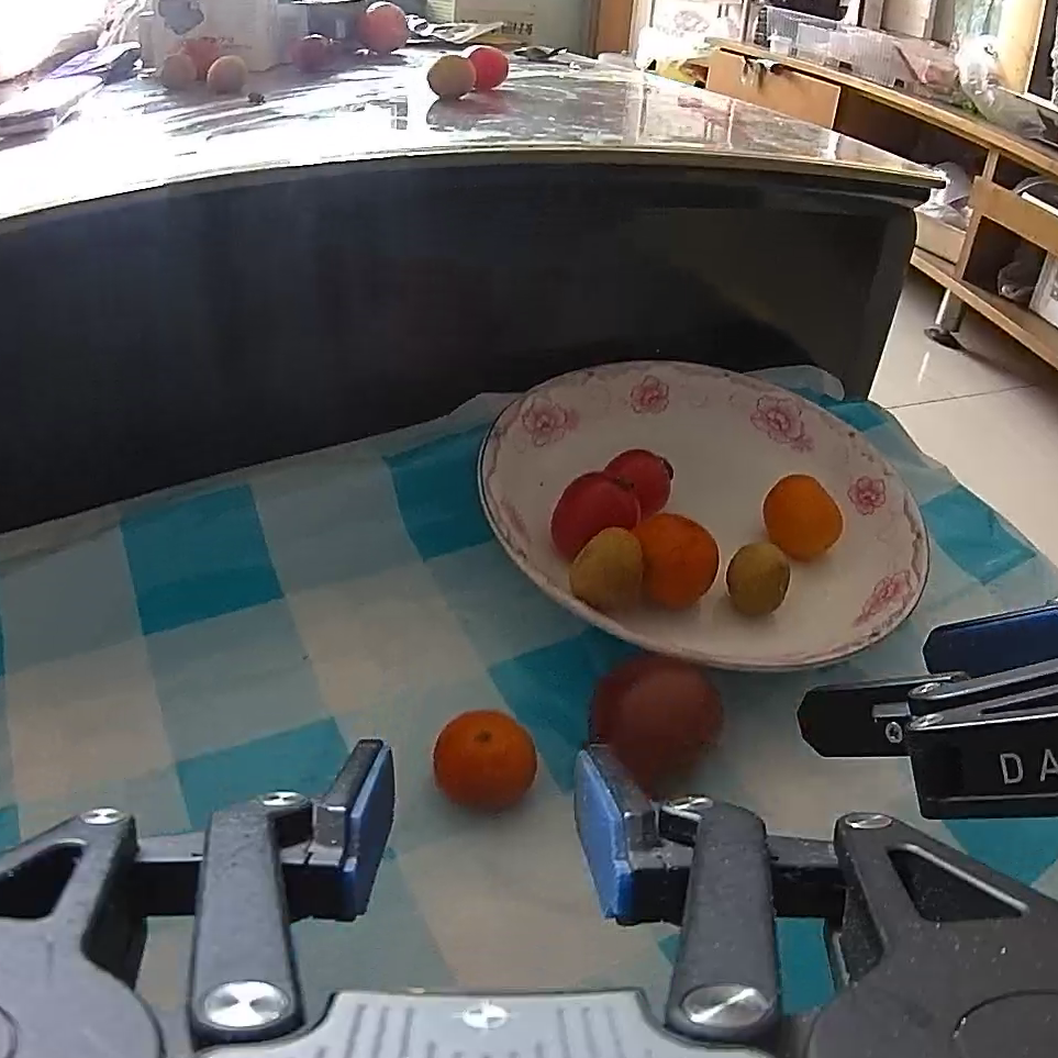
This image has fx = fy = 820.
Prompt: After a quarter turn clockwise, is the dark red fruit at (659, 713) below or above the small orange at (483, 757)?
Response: Below

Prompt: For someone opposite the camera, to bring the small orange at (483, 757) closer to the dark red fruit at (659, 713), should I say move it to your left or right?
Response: Left

